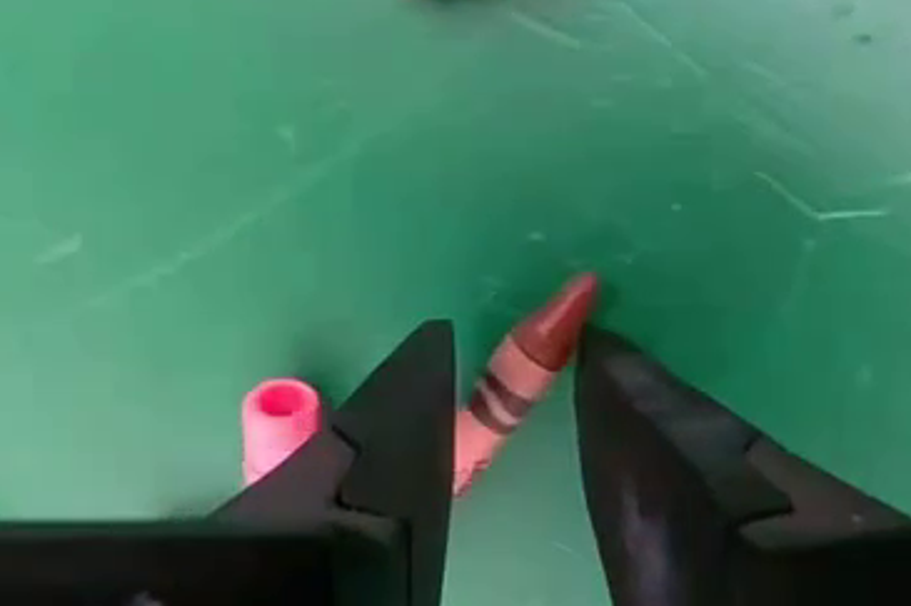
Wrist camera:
> Describe the move, relative to the hand, that would put the fingertips at the pink eraser cap at (278, 427). Give it in centimeters. Round it.
left: 3, down: 1 and forward: 0
